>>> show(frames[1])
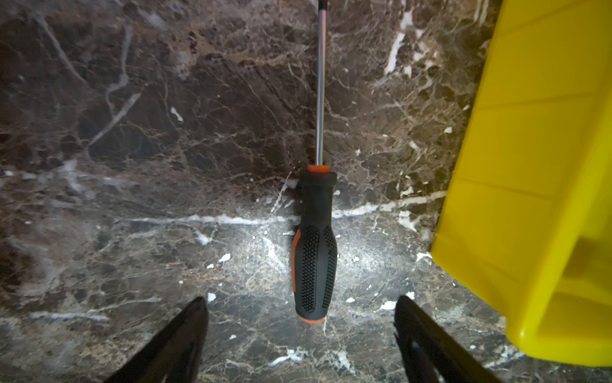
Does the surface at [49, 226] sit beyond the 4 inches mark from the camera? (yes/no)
Yes

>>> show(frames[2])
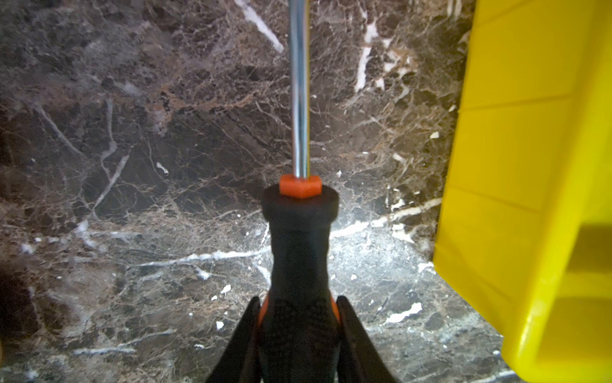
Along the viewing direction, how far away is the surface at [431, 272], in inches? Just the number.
6.6

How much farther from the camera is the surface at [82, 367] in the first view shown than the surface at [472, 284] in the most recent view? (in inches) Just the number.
1.1

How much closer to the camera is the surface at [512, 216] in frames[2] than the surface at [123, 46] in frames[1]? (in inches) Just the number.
0.9

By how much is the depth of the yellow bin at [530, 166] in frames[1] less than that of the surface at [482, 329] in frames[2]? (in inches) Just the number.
2.7

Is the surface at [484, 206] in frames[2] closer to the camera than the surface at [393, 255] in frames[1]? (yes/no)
Yes

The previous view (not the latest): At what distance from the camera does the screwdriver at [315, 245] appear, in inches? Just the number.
5.2

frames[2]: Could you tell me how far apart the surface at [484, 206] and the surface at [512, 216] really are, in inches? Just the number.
0.7

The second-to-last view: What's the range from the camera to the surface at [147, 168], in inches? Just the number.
5.4

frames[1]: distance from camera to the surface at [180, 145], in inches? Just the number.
5.4

